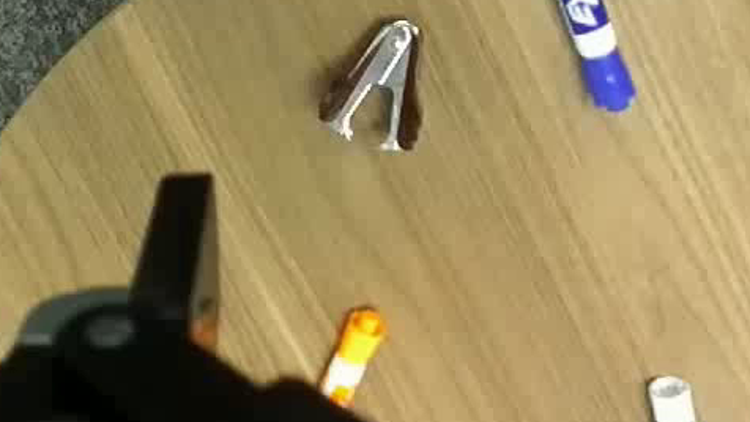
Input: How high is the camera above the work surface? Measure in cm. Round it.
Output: 49 centimeters
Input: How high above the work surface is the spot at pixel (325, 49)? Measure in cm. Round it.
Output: 0 centimeters
